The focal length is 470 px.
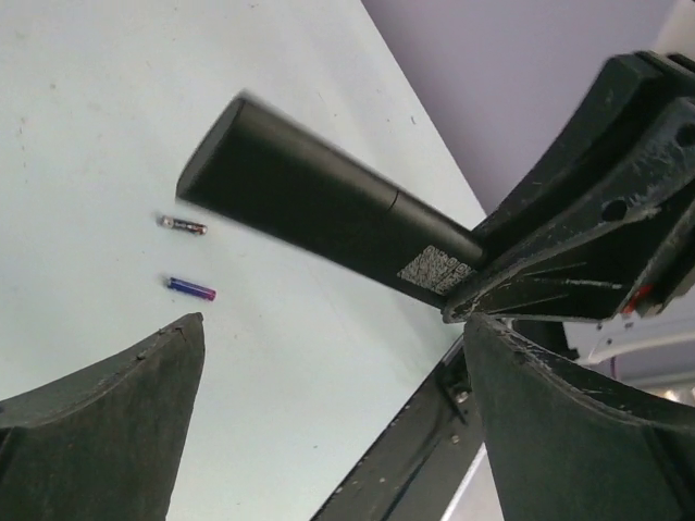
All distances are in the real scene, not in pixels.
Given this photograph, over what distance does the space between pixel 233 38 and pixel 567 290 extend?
0.525 metres

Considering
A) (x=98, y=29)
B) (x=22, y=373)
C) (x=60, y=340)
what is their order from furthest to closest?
(x=98, y=29) → (x=60, y=340) → (x=22, y=373)

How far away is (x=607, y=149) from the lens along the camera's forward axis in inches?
7.45

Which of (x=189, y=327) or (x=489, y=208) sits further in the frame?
(x=489, y=208)

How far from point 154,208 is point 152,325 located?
11.2 centimetres

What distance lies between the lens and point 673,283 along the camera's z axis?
0.653 ft

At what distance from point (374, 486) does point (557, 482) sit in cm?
44.1

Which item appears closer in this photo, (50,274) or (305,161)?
(305,161)

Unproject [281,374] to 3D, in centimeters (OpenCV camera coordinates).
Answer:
(-6.5, 11.2, 45.8)

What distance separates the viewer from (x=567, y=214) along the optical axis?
188 millimetres

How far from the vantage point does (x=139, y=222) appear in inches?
16.41

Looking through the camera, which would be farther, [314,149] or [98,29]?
[98,29]

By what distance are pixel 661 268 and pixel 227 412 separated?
0.345 m

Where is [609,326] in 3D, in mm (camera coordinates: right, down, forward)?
(287, 73, 515)

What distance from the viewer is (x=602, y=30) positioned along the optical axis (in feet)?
2.251

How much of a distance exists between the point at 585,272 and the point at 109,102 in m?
0.433

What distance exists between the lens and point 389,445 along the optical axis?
1.688 feet

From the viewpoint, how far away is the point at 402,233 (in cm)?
16.9

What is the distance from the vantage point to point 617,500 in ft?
0.225

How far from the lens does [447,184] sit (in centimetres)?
79.0

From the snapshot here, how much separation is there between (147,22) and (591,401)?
1.864 feet

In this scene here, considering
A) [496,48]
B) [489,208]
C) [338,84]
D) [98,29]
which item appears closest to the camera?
[98,29]

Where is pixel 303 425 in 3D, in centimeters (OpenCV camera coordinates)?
(-4.3, 16.1, 45.5)
